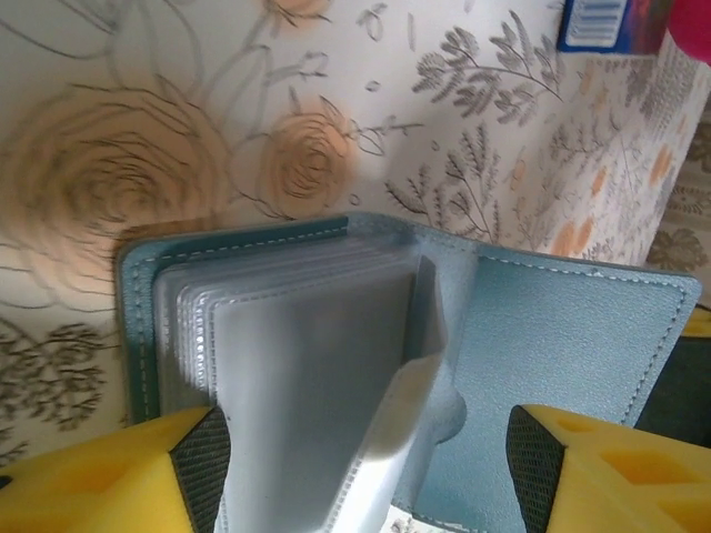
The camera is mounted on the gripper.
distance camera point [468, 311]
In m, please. roughly 0.115 metres
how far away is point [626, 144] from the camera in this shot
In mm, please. roughly 301 millimetres
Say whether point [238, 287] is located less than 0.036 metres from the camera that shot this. no
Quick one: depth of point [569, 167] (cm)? roughly 23.6 centimetres
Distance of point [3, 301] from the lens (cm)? roughly 7.0 centimetres
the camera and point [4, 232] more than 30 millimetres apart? yes
